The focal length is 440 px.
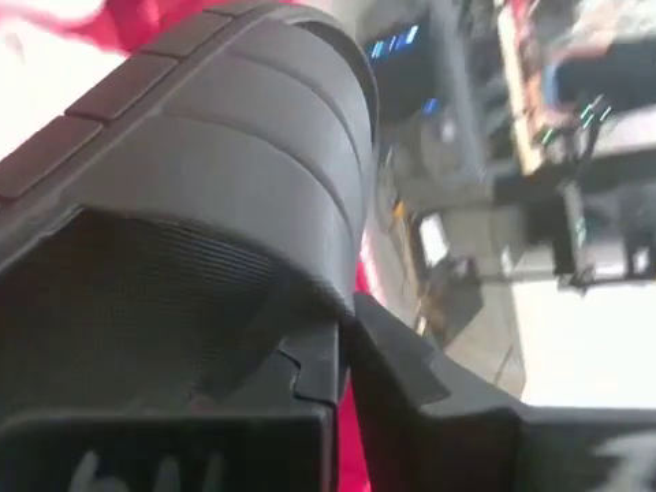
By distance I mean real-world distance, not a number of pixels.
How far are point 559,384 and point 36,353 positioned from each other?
15.631 feet

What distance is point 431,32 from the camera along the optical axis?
2.531m

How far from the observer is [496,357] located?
4.222 metres

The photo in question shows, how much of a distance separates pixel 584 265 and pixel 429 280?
0.945 m

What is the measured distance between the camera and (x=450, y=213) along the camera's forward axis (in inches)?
136.51

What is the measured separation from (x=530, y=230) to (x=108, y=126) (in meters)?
3.444

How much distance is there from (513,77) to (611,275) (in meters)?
1.290

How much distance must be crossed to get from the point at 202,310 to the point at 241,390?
0.139 ft

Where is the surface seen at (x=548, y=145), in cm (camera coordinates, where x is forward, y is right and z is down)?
(306.5, 145.8, -66.9)

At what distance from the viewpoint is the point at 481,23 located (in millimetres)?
2662

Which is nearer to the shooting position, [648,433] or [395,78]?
[648,433]

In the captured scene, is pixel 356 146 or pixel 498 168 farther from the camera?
pixel 498 168

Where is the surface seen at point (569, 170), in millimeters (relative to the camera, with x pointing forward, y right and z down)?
(3034, 1572, -498)

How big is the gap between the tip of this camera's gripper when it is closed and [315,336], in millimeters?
29

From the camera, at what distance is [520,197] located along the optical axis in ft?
10.309

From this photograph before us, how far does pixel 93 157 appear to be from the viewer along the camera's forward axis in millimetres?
83

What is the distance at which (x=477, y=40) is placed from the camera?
2.704 meters

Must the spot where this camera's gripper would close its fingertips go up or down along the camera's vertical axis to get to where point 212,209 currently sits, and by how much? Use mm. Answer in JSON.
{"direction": "up", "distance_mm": 25}

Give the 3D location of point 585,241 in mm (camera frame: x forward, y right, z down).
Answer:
(2911, 1605, -31)

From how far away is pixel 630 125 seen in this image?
10.032ft

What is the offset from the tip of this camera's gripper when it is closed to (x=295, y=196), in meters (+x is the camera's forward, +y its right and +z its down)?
(-0.016, -0.008, -0.029)

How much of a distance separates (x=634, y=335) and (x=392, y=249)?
2394mm

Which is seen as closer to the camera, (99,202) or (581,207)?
(99,202)

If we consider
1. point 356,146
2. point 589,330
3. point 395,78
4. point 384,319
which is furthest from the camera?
point 589,330

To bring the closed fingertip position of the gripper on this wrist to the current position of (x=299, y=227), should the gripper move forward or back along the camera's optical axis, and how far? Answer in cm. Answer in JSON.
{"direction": "back", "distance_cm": 2.0}

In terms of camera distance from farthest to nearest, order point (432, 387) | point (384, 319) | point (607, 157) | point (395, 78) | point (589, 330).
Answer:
point (589, 330)
point (607, 157)
point (395, 78)
point (384, 319)
point (432, 387)

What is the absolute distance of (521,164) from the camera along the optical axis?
9.214ft
